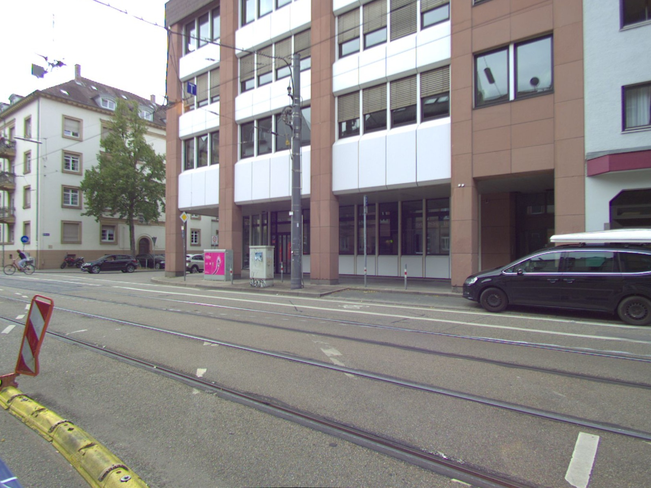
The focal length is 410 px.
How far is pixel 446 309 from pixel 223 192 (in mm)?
13225

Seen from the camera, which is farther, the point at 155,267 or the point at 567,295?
the point at 155,267

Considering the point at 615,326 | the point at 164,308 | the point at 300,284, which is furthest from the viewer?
the point at 300,284

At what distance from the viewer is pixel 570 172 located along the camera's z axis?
12.2 metres

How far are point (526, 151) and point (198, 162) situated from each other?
1700 cm

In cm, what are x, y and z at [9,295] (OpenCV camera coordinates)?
(-1139, 179, 1391)

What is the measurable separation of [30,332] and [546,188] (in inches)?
682

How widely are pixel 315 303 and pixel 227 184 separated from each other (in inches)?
413

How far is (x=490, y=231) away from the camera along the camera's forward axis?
17165mm

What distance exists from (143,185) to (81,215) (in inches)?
232

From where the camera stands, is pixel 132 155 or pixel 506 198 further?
pixel 132 155

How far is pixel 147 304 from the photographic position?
1168 cm

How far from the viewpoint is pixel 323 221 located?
55.8 ft

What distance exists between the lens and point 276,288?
53.8ft

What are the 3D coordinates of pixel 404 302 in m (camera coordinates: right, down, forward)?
(2.42, 1.77, 12.77)

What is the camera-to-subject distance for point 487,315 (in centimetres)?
1028

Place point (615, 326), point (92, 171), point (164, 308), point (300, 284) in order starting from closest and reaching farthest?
1. point (615, 326)
2. point (164, 308)
3. point (300, 284)
4. point (92, 171)

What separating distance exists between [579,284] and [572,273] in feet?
0.92

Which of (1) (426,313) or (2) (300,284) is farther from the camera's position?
(2) (300,284)

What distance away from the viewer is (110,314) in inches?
362

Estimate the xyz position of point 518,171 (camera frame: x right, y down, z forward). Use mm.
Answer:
(5936, -2190, 12952)

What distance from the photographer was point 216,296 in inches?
570

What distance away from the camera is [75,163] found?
1454 inches
